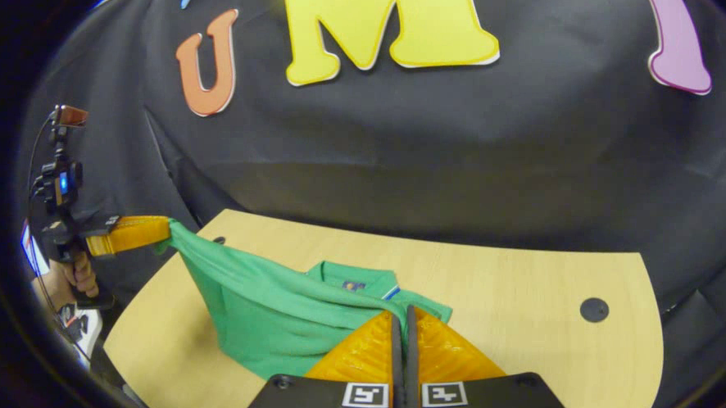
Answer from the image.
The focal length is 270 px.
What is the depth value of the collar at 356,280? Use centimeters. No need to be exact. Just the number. 45
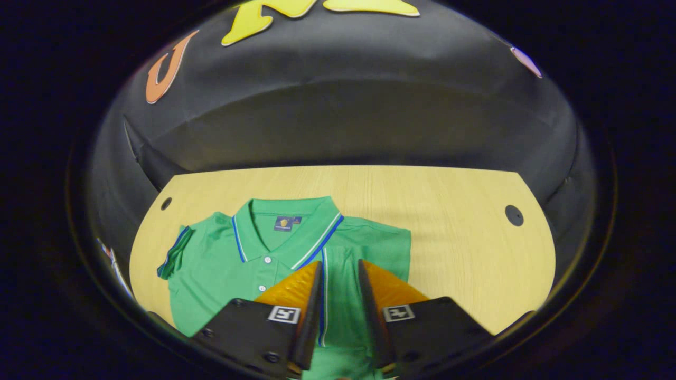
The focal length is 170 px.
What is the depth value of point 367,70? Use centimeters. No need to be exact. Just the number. 18
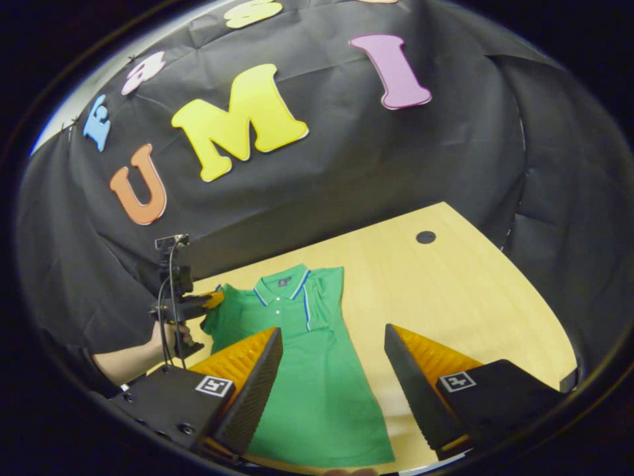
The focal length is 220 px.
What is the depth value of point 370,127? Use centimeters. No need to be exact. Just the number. 48
